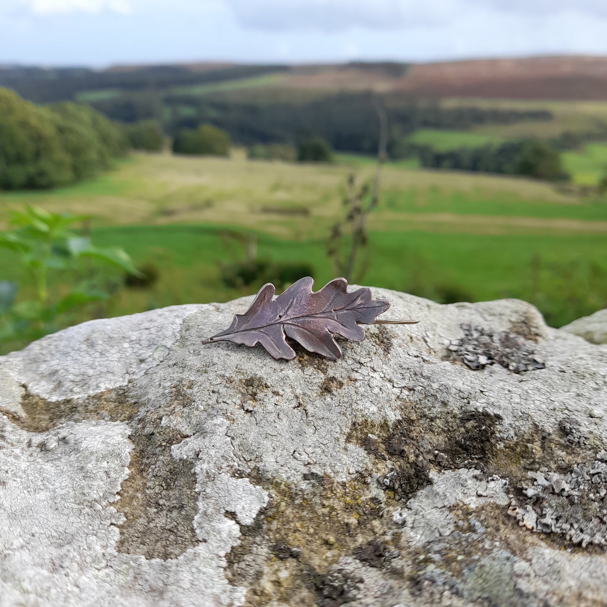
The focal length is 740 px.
Operator: distance between the brooch pin near x=306, y=318 and pixel x=418, y=360? Tell me briefly.
Robot: Best guess: 4.1 centimeters.
Operator: depth of the brooch pin
Tell me briefly.
Robot: 25.1 centimeters, roughly.
Operator: Could you tell me how far apart pixel x=201, y=315 and pixel x=104, y=326 really are? Tell me briefly.
Robot: Just about 3.4 centimeters.
Operator: Find the depth of pixel x=506, y=344. Answer in a sentence.
Robot: It's 26.0 centimeters away.
